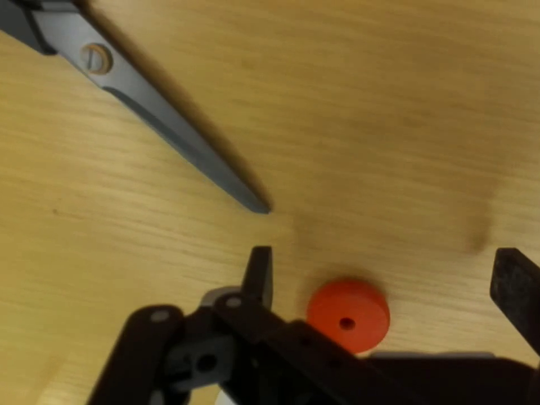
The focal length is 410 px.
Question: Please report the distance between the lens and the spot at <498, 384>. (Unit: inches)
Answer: 3.3 in

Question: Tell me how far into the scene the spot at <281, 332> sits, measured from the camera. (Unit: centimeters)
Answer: 9.5 cm

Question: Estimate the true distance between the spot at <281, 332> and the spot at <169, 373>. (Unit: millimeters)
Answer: 30 mm

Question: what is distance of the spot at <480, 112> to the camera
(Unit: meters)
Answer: 0.139 m

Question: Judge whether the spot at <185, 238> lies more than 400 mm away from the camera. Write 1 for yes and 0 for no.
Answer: 0

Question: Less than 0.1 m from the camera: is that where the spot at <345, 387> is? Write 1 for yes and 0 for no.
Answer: 1

